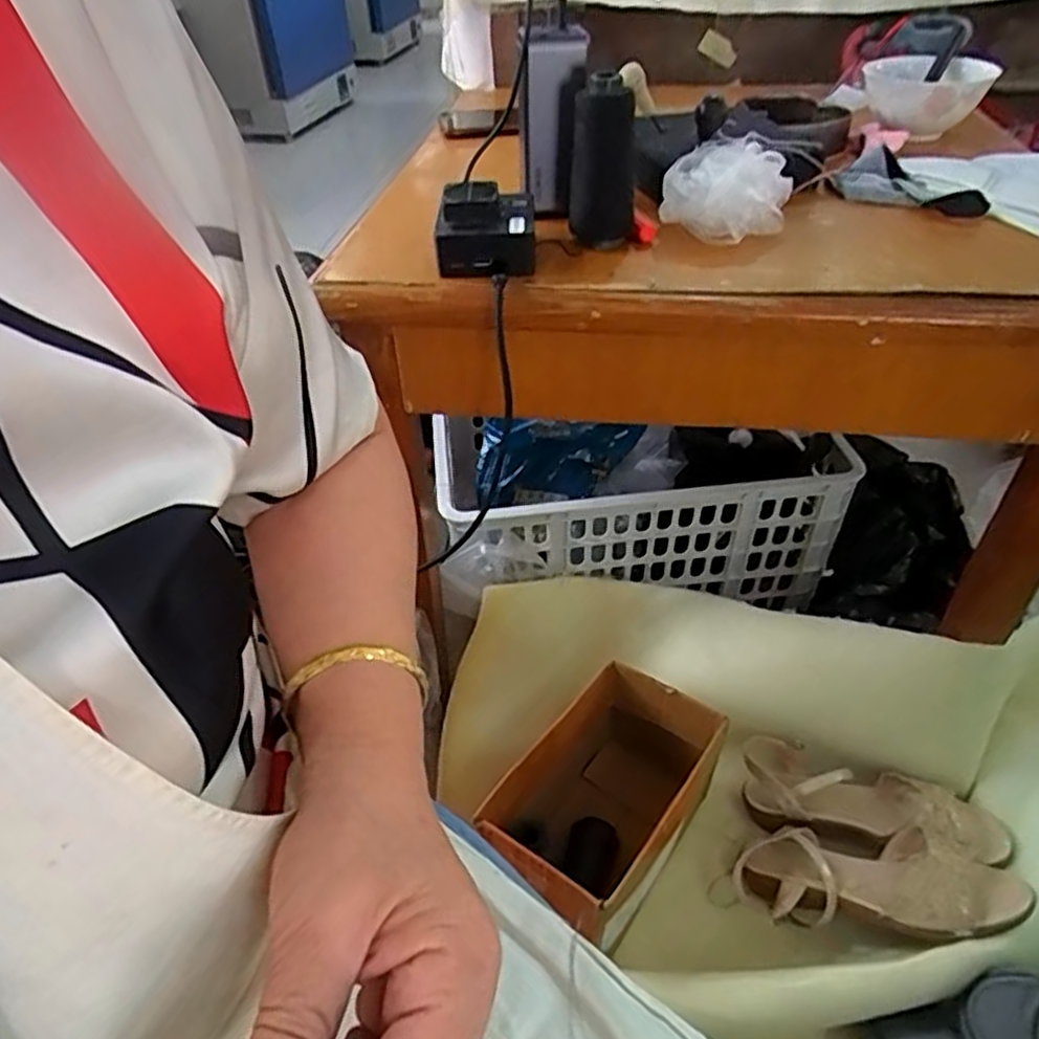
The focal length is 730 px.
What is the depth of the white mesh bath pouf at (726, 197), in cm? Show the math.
Edges: (662, 188), (793, 188)
Real size ≈ 10.1 cm
Size in pixels = 793 − 662 = 131 px
Distance = focal length × real size / size in pixels = 730 × 10.1 / 131 = 56.3 cm
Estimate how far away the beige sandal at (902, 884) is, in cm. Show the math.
Edges: (736, 861), (1035, 901)
Real size ≈ 28.3 cm
Size in pixels = √((1035 − 736)² + (901 − 861)²) = 302 px
Distance = focal length × real size / size in pixels = 730 × 28.3 / 302 = 68.4 cm
